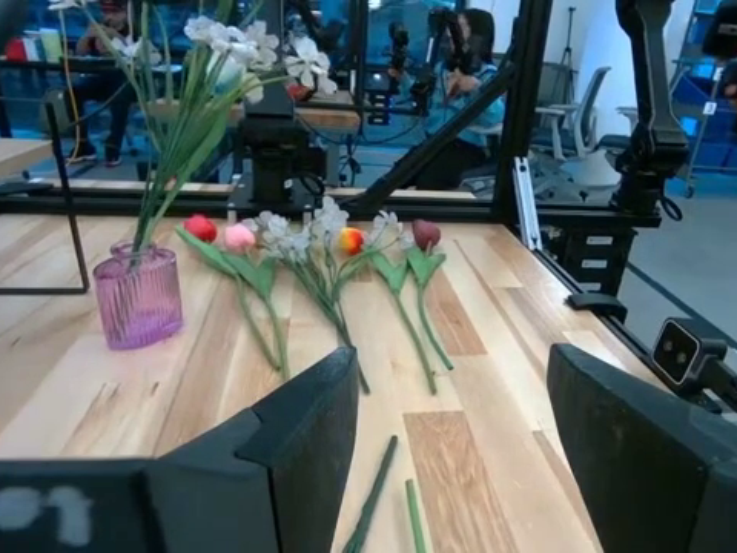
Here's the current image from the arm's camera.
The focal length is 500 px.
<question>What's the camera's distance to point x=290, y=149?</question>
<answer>70.7 cm</answer>
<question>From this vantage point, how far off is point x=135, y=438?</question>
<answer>33.6 cm</answer>
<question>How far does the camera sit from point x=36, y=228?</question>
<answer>67.0 cm</answer>
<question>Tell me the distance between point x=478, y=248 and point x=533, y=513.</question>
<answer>44.3 cm</answer>
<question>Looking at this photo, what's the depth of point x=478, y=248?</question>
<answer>68.5 cm</answer>
